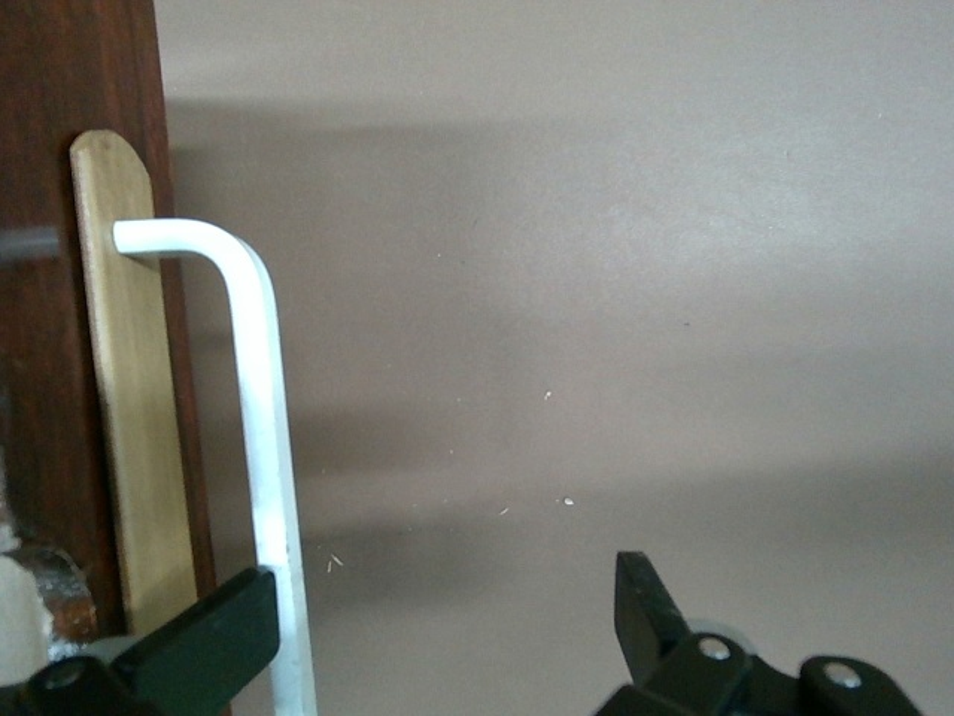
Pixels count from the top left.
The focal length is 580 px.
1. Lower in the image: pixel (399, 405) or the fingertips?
the fingertips
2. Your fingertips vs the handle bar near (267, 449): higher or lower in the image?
lower
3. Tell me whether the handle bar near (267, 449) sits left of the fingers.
yes
